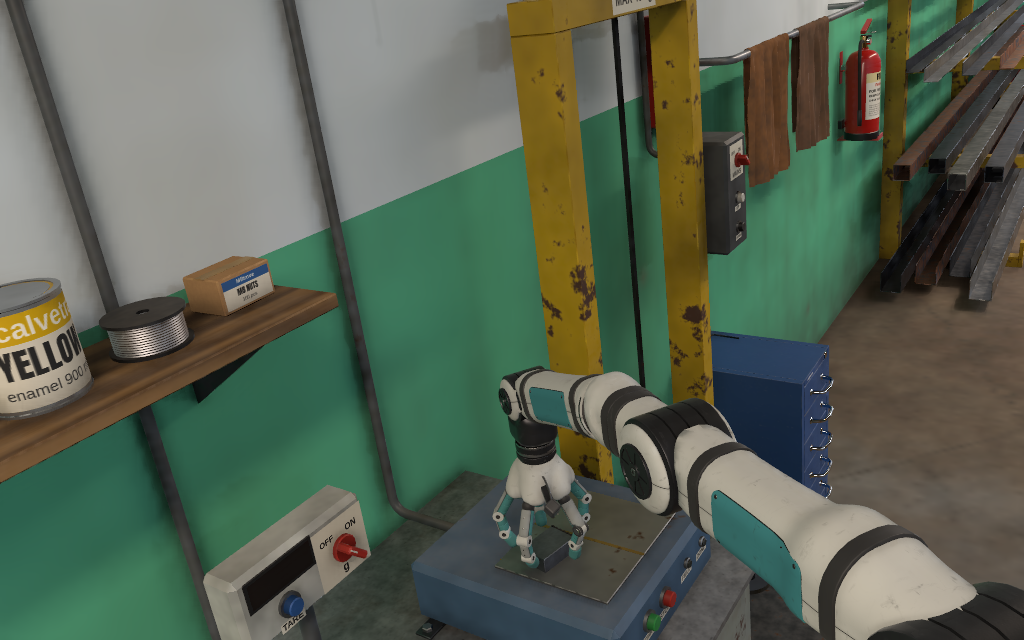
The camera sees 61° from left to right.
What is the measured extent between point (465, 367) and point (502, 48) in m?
0.664

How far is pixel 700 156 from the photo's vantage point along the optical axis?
220.7cm

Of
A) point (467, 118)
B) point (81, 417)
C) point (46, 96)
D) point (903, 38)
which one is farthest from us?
point (903, 38)

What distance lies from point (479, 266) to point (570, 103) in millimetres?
384

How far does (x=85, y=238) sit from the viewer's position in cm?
108.7

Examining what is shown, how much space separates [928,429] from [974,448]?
18.7 centimetres

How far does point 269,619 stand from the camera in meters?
1.064

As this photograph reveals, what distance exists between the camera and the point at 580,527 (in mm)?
1275

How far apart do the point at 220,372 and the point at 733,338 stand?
77.69 inches

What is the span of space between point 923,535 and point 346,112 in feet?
7.532

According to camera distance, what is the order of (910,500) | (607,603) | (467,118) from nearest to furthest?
(607,603), (467,118), (910,500)

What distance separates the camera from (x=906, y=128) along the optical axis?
527.7 centimetres

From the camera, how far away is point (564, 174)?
1.691 m

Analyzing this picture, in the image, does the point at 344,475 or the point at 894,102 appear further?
the point at 894,102

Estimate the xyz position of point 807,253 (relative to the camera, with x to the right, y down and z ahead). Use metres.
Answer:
(1.296, -0.292, 3.815)

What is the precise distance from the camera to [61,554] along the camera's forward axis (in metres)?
1.128

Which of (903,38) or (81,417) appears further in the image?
(903,38)

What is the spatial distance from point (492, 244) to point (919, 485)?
1.994 m

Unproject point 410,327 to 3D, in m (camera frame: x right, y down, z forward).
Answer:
(-0.193, 0.014, 1.653)

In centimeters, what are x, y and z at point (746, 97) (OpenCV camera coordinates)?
(70.9, -67.3, 263.1)

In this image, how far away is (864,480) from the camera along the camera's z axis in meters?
3.069

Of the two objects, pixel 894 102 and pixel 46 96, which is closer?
pixel 46 96

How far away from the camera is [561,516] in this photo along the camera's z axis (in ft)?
4.781
